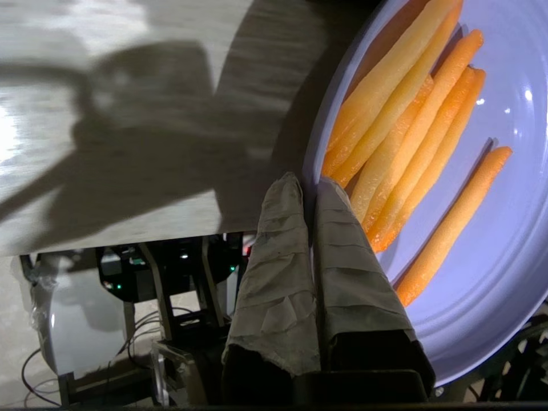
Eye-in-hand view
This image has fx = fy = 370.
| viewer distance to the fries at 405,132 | 0.16 metres |
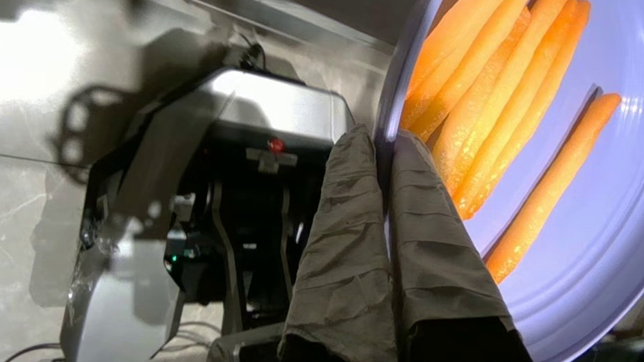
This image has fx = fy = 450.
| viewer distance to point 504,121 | 0.16 metres |
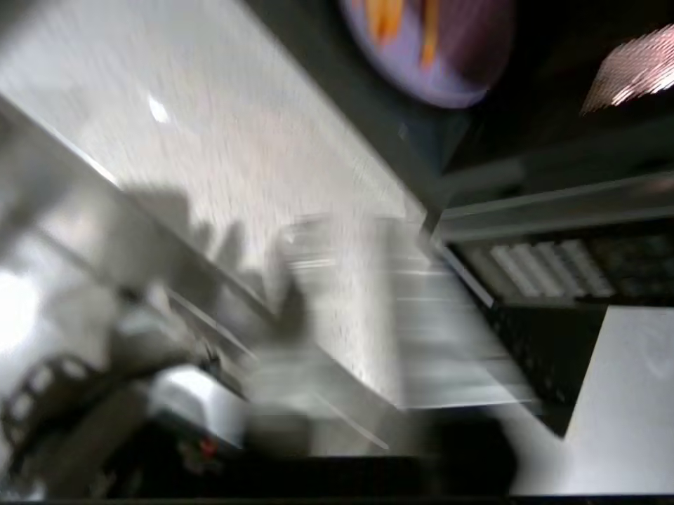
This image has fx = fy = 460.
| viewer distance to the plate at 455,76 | 0.39 metres |
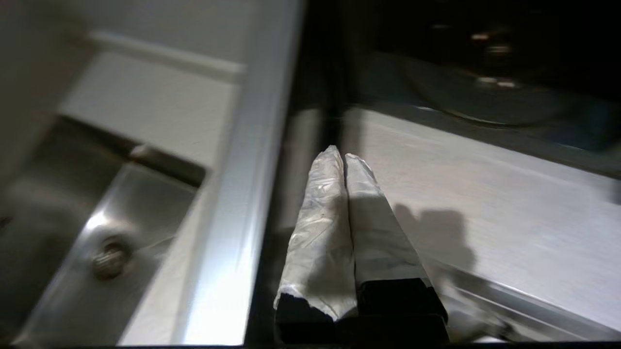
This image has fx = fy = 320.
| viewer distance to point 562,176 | 0.41 metres |
